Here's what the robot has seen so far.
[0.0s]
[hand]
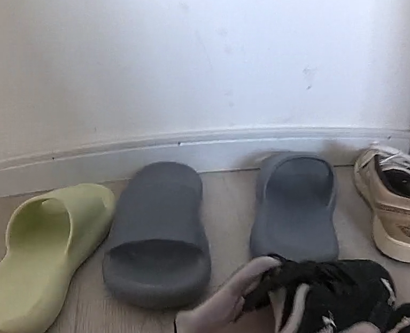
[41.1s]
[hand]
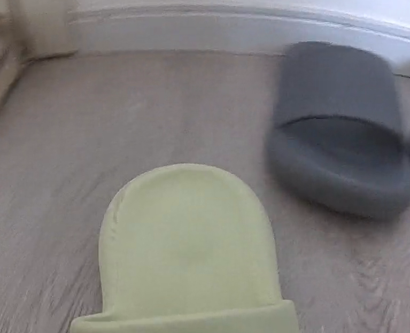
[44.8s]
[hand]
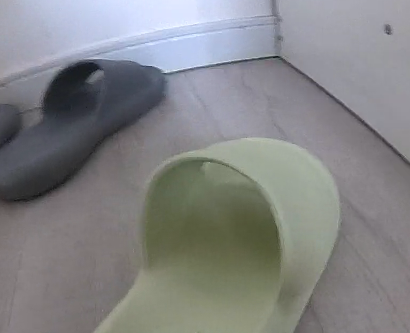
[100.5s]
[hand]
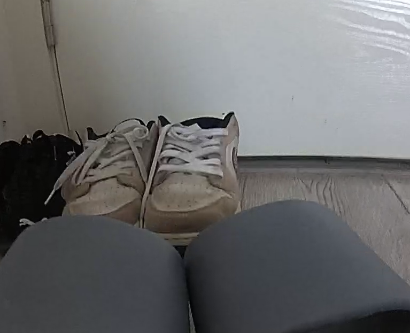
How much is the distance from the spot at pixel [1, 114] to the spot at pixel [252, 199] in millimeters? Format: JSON {"answer_mm": 439}
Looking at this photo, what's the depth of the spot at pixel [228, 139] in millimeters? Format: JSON {"answer_mm": 447}
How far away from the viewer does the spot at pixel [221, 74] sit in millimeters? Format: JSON {"answer_mm": 548}
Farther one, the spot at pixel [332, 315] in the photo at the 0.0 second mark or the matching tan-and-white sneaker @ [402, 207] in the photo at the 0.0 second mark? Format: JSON {"answer": "matching tan-and-white sneaker @ [402, 207] in the photo at the 0.0 second mark"}
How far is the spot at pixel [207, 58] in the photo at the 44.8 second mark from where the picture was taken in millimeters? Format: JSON {"answer_mm": 585}
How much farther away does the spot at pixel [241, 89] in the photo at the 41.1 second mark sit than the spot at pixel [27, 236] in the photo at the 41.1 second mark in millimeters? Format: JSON {"answer_mm": 157}
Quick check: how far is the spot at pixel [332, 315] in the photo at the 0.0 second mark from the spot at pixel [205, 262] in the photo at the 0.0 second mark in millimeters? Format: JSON {"answer_mm": 145}
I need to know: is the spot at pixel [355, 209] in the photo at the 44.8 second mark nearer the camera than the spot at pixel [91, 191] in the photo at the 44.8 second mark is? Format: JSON {"answer": true}
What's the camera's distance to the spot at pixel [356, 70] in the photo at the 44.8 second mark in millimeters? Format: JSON {"answer_mm": 392}
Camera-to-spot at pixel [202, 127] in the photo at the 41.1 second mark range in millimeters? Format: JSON {"answer_mm": 378}
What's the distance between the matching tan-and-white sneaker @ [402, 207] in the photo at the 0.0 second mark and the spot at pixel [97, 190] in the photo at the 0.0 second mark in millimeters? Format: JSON {"answer_mm": 369}
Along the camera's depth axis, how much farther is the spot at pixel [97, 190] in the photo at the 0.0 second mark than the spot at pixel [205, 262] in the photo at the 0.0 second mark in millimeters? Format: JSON {"answer_mm": 125}
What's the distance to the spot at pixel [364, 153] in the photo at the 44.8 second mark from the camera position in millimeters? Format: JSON {"answer_mm": 351}
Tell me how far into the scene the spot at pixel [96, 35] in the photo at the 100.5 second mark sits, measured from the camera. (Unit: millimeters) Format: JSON {"answer_mm": 552}
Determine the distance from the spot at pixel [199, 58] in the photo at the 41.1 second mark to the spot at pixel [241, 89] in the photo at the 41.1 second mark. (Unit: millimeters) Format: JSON {"answer_mm": 93}
